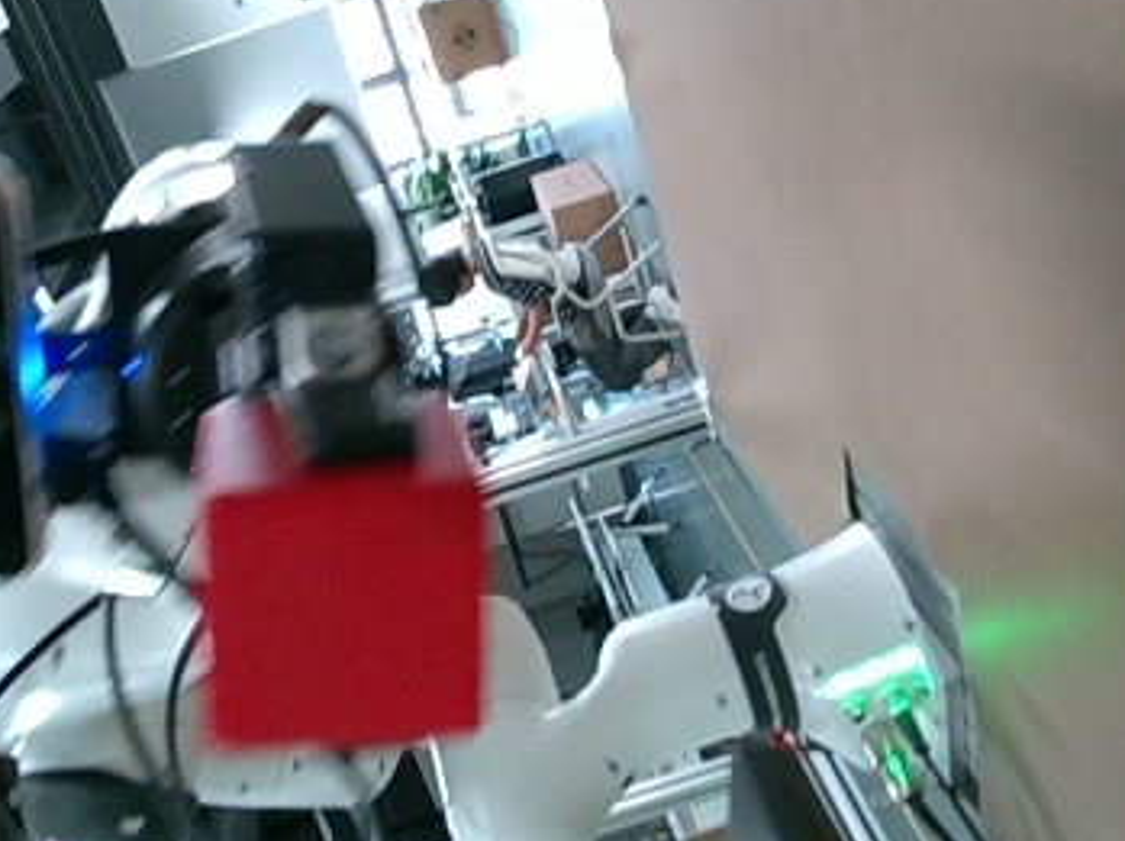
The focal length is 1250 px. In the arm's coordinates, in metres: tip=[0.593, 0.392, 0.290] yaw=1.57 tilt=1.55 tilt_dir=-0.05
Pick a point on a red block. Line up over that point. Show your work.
Red block: at (346, 568)
Spot straight below the gripper: right of the image
Gap right in the image ≈ -0.010 m
Gap up in the image ≈ -0.076 m
Image right, in the arm's axes = (cos(yaw), sin(yaw)) = (cos(1.57), sin(1.57)) = (0.001, 1.000)
Image up, in the arm's axes = (-sin(yaw), cos(yaw)) = (-1.000, 0.001)
Move = gap right × image right + gap up × image up = -0.010 × (0.001, 1.000) + (-0.076) × (-1.000, 0.001) = (0.076, -0.010) m
Target = tip + move = (0.593, 0.392) + (0.076, -0.010) = (0.669, 0.382) m
Distance to move = √(0.076² + (-0.010)²) = 0.077 m
Lined up before the move (within 0.02 m)? 0.077 ≥ 0.02, so no
